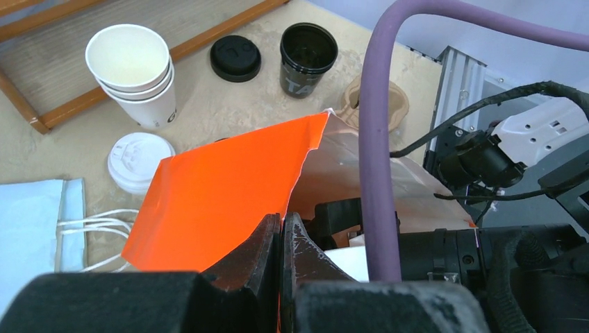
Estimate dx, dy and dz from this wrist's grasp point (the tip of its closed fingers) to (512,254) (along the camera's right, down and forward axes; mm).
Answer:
(120, 20, 7)

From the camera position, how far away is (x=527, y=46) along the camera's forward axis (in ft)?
1.935

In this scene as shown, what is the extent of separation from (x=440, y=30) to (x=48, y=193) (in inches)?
29.71

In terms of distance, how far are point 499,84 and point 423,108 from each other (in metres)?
0.211

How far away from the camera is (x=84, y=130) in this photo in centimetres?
44.1

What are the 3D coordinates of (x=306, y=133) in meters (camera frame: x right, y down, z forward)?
(0.004, -0.019, 0.155)

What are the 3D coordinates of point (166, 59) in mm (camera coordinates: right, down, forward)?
(-158, -131, 353)

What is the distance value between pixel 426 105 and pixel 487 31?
19.5 cm

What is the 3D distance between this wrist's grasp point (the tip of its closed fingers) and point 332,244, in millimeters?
56

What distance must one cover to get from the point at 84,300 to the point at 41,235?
0.458 metres

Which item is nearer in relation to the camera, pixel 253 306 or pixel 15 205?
pixel 253 306

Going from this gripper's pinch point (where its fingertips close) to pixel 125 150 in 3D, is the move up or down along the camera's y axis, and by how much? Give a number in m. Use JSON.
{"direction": "up", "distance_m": 0.052}

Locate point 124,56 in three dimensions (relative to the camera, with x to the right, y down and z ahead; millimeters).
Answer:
(-207, -134, 351)

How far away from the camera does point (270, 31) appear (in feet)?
1.887

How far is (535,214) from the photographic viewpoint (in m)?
0.556

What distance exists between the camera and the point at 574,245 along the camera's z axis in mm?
154

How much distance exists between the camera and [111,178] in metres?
0.428

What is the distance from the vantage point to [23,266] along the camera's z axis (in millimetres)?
358

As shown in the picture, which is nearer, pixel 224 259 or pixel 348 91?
pixel 224 259

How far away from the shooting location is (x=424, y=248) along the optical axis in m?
0.186

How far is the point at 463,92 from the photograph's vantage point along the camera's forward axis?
2.049ft

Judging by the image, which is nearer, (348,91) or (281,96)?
(348,91)

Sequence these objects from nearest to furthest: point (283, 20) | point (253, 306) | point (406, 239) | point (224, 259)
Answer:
point (253, 306) → point (224, 259) → point (406, 239) → point (283, 20)

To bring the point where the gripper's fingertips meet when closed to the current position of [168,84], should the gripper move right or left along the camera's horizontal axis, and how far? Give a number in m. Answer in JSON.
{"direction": "left", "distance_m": 0.158}

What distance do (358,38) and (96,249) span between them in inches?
23.31

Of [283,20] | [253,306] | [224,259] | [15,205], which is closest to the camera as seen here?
[253,306]

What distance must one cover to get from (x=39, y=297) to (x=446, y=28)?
0.752 meters
